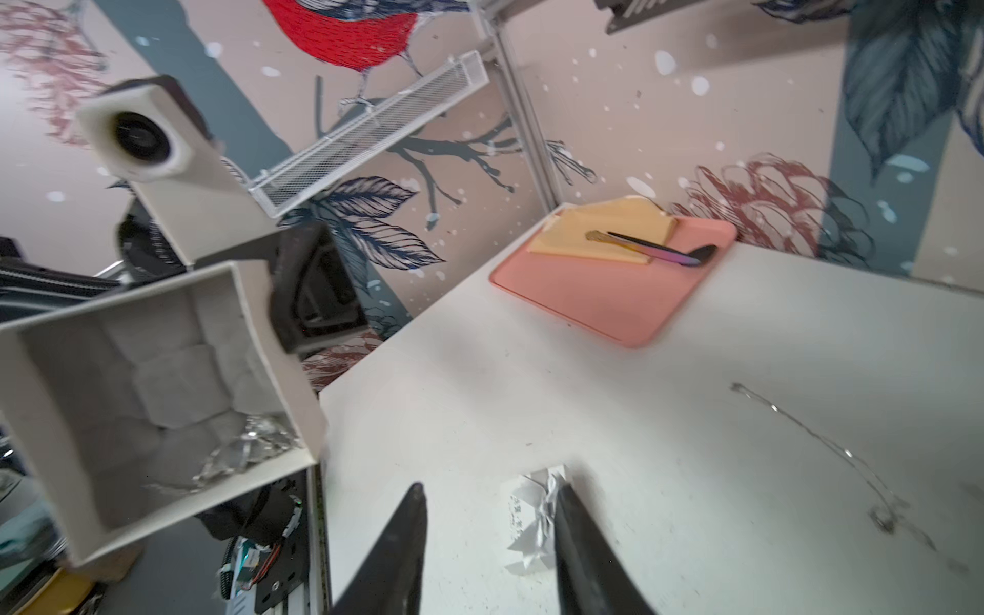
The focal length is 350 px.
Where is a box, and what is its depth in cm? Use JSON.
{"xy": [83, 395], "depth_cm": 11.3}
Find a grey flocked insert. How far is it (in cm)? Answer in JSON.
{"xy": [169, 385], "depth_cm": 12.2}
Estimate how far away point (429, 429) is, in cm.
52.7
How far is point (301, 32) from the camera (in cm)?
58.4
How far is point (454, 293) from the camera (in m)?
0.78
